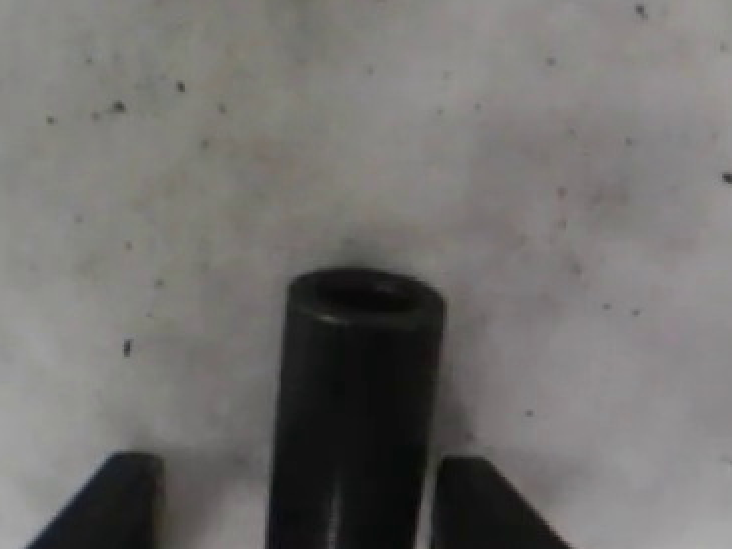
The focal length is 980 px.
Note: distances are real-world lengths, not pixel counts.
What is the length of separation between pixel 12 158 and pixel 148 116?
0.017 meters

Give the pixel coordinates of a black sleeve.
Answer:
[358,424]

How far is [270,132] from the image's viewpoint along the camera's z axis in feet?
0.371

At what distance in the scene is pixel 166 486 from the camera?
0.419 ft

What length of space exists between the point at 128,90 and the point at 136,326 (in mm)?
29

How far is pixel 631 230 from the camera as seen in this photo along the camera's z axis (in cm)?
12.3

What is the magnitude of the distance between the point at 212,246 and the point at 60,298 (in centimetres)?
2.0

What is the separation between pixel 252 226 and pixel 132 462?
3.1 cm

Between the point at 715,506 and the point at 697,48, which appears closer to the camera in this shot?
the point at 697,48

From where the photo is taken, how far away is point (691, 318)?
0.128m

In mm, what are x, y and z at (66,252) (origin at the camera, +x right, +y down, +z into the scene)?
(-36, -3, 116)

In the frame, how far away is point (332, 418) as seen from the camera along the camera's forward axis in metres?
0.106

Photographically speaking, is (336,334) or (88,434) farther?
(88,434)

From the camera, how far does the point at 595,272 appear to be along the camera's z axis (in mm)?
124

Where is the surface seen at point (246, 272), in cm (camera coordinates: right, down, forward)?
(-1.5, 0.0, 11.9)

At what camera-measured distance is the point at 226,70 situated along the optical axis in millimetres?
110

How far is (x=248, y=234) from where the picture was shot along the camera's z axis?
4.62 inches
